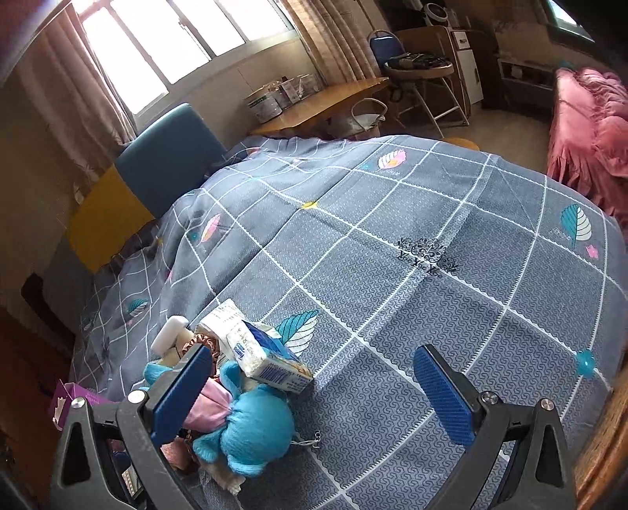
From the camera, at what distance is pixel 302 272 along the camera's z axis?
307 millimetres

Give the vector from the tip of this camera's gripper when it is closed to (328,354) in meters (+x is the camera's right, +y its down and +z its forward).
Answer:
(0.015, 0.041, 0.096)

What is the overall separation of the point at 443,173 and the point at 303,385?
33.7 cm

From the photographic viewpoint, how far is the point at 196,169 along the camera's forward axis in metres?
0.771

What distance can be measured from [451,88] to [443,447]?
1.954 metres

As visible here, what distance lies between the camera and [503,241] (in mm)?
197

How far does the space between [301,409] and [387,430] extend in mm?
81

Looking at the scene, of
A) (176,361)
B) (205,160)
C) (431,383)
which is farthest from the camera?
(205,160)

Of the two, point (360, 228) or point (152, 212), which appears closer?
point (360, 228)

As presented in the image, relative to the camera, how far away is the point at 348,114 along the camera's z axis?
0.776 meters

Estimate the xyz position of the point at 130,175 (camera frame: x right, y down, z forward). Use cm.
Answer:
(-68.4, -37.1, 66.1)

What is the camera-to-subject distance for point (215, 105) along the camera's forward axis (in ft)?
2.994

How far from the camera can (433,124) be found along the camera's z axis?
1.154 meters

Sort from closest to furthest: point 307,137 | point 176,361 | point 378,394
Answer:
point 378,394, point 176,361, point 307,137

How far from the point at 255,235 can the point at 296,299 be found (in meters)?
0.162

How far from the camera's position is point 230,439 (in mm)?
148

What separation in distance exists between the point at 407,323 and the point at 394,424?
0.092 meters

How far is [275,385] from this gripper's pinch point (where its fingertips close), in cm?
8.5

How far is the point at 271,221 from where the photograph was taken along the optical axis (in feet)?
1.287

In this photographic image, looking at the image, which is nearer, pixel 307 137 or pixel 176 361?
pixel 176 361

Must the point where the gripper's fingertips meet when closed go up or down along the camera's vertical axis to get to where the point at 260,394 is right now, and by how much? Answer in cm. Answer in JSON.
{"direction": "down", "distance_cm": 6.6}

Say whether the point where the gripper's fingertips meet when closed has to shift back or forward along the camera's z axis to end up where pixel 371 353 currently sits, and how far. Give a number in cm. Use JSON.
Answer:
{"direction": "forward", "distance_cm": 7.4}

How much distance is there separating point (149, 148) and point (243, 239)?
0.701m

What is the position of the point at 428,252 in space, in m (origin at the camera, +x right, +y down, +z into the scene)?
(0.125, -0.024, 0.238)

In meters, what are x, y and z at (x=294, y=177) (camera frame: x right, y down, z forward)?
(-0.038, -0.210, 0.496)

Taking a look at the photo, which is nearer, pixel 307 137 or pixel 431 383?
pixel 431 383

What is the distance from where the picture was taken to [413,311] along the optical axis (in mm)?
209
